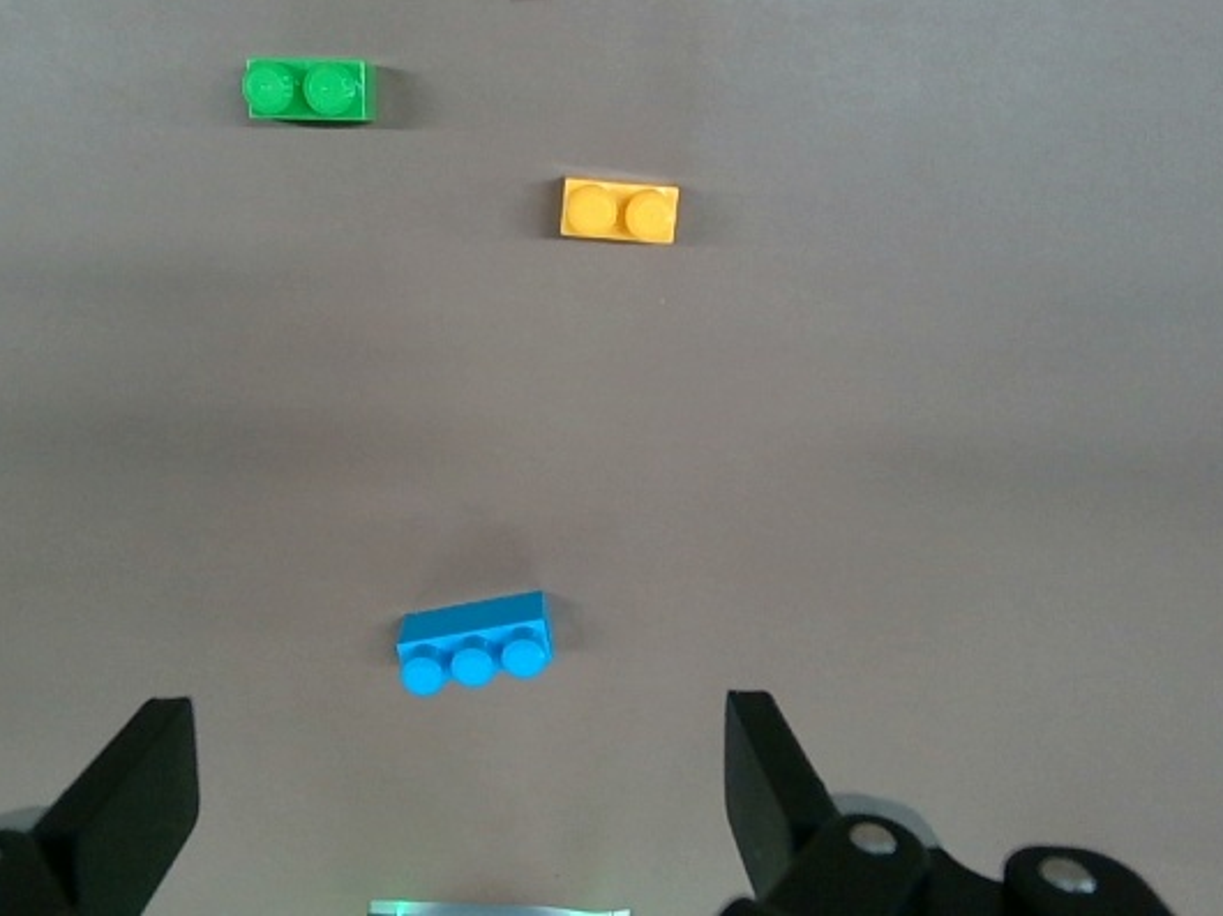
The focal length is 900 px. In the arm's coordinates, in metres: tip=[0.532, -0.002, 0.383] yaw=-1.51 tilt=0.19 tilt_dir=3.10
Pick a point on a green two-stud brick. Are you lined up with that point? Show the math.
Green two-stud brick: pixel (312, 91)
Going straight down, the gripper lands at: (514, 300)
Error right in the image ≈ -0.101 m
Error up in the image ≈ 0.122 m
Image right, in the arm's axes = (cos(yaw), sin(yaw)) = (cos(-1.51), sin(-1.51)) = (0.061, -0.998)
Image up, in the arm's axes = (-sin(yaw), cos(yaw)) = (0.998, 0.061)
Move = error right × image right + error up × image up = -0.101 × (0.061, -0.998) + 0.122 × (0.998, 0.061) = (0.116, 0.108) m
Goal = tip + move = (0.532, -0.002) + (0.116, 0.108) = (0.648, 0.106) m
Length of the move = √(0.116² + 0.108²) = 0.158 m
Lined up (within 0.02 m)? 0.158 ≥ 0.02, so no
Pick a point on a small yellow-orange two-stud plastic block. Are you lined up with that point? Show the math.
Small yellow-orange two-stud plastic block: pixel (598, 211)
Going straight down, the gripper lands at: (514, 300)
Error right in the image ≈ 0.048 m
Error up in the image ≈ 0.056 m
Image right, in the arm's axes = (cos(yaw), sin(yaw)) = (cos(-1.51), sin(-1.51)) = (0.061, -0.998)
Image up, in the arm's axes = (-sin(yaw), cos(yaw)) = (0.998, 0.061)
Move = error right × image right + error up × image up = 0.048 × (0.061, -0.998) + 0.056 × (0.998, 0.061) = (0.059, -0.044) m
Goal = tip + move = (0.532, -0.002) + (0.059, -0.044) = (0.591, -0.046) m
Length of the move = √(0.059² + (-0.044)²) = 0.074 m
Lined up (within 0.02 m)? 0.074 ≥ 0.02, so no
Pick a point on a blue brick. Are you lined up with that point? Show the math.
Blue brick: pixel (476, 640)
Going straight down, the gripper lands at: (514, 300)
Error right in the image ≈ -0.029 m
Error up in the image ≈ -0.207 m
Image right, in the arm's axes = (cos(yaw), sin(yaw)) = (cos(-1.51), sin(-1.51)) = (0.061, -0.998)
Image up, in the arm's axes = (-sin(yaw), cos(yaw)) = (0.998, 0.061)
Move = error right × image right + error up × image up = -0.029 × (0.061, -0.998) + (-0.207) × (0.998, 0.061) = (-0.208, 0.016) m
Goal = tip + move = (0.532, -0.002) + (-0.208, 0.016) = (0.324, 0.014) m
Length of the move = √((-0.208)² + 0.016²) = 0.209 m
Lined up (within 0.02 m)? 0.209 ≥ 0.02, so no
